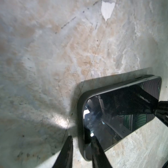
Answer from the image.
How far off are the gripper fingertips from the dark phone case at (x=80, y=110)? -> around 3.1cm
